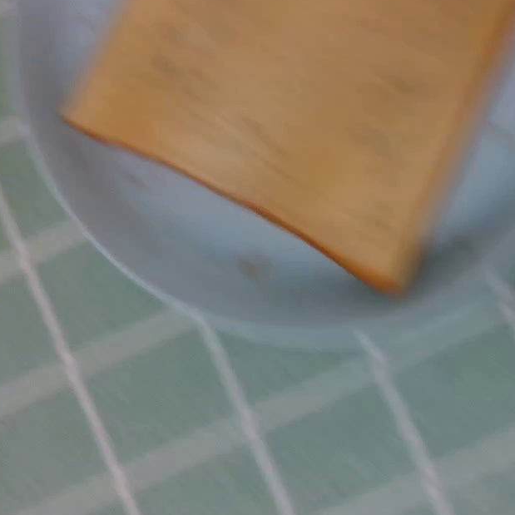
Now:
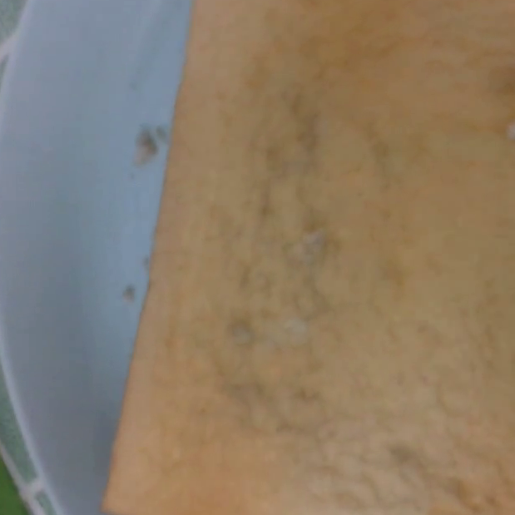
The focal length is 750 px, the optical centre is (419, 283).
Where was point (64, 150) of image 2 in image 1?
out of view
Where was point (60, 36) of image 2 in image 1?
out of view
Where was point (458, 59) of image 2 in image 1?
out of view
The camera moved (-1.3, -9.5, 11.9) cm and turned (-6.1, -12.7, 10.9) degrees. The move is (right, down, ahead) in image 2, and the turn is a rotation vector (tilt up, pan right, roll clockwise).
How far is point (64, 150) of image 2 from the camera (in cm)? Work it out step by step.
Match in image 1: out of view, so can't triangulate
Depth ≈ 13.8 cm
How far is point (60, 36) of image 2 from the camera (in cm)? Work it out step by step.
Match in image 1: out of view, so can't triangulate
Depth ≈ 13.3 cm
